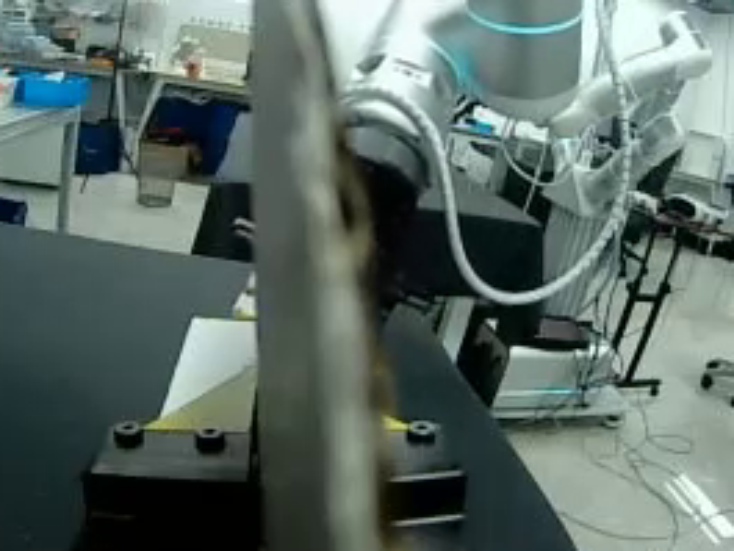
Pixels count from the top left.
Input: What distance is the surface at (x=123, y=12) from the camera at? Round it.
Output: In this image, the depth of the surface at (x=123, y=12) is roughly 3.8 meters.
Input: What distance is the surface at (x=477, y=17) from the camera at? Round it.
Output: In this image, the depth of the surface at (x=477, y=17) is roughly 0.4 meters.
Input: What distance is the surface at (x=486, y=89) from the camera at? Round it.
Output: In this image, the depth of the surface at (x=486, y=89) is roughly 0.5 meters.
Input: What distance is the surface at (x=535, y=20) from the camera at? Round it.
Output: In this image, the depth of the surface at (x=535, y=20) is roughly 0.4 meters.
Input: What distance is the surface at (x=541, y=192) from the camera at? Round it.
Output: In this image, the depth of the surface at (x=541, y=192) is roughly 2.2 meters.
Input: What distance is the surface at (x=643, y=20) from the camera at? Round it.
Output: In this image, the depth of the surface at (x=643, y=20) is roughly 4.8 meters.
Input: Let me know the depth of the surface at (x=175, y=84). Round it.
Output: The camera sees the surface at (x=175, y=84) at a depth of 3.9 meters.
